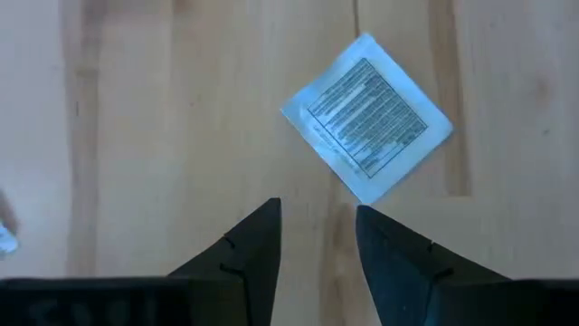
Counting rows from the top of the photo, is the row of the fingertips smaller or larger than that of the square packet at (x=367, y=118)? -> Larger
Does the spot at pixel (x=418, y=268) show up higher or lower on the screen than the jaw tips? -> Lower
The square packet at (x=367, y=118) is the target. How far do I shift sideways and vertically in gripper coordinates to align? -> Right 2.3cm, then up 3.1cm
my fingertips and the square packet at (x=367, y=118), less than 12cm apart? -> Yes
